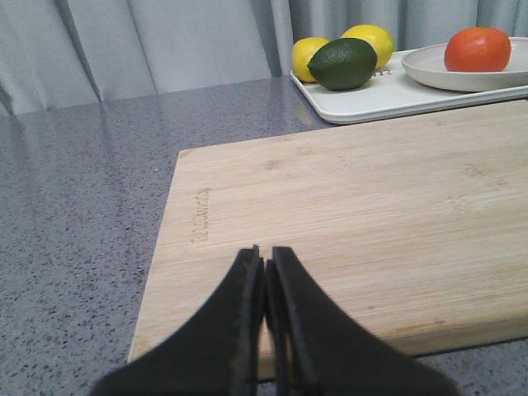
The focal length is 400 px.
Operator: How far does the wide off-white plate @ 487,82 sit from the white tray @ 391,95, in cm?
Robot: roughly 10.1 centimetres
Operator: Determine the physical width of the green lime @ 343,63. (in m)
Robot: It's about 0.078 metres across.
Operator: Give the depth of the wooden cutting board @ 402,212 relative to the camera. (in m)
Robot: Roughly 0.237 metres from the viewpoint.
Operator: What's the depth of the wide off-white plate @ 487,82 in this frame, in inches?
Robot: Roughly 17.1 inches from the viewpoint.
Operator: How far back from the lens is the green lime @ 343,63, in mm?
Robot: Its depth is about 496 millimetres.
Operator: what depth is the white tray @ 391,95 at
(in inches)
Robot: 19.3 inches or so.
